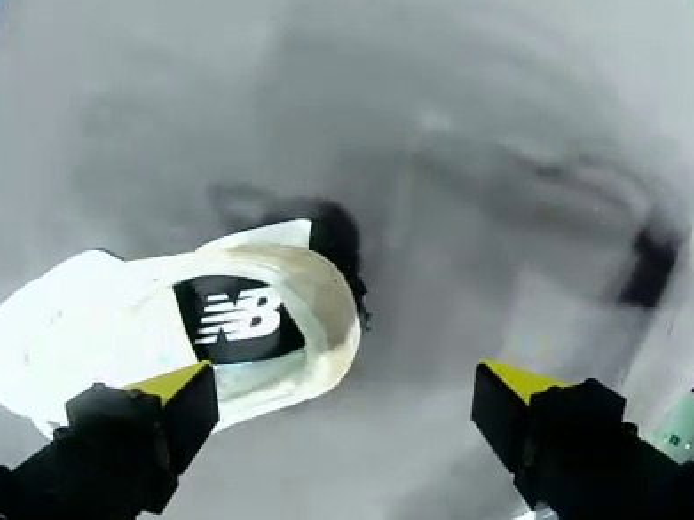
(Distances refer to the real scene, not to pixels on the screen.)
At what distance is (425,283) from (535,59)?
216 mm

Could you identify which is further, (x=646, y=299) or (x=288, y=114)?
(x=646, y=299)

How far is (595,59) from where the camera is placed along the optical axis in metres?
0.273

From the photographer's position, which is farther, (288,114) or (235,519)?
(235,519)

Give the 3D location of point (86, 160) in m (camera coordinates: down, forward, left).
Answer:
(-0.068, 0.217, 0.188)

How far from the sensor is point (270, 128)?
0.237 m

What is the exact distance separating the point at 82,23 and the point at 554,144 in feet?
1.327

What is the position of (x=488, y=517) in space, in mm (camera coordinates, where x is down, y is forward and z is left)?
(281, 316, -152)

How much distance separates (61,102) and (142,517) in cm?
36.9

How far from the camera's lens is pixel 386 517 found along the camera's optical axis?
0.293 m

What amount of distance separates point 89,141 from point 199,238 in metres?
0.114

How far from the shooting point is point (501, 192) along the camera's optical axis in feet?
0.887

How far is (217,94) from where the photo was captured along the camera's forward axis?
0.228 meters

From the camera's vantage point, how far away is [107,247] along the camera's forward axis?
0.228m

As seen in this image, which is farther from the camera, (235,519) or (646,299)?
(646,299)

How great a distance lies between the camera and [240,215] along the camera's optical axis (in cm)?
24.2

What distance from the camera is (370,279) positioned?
261 millimetres
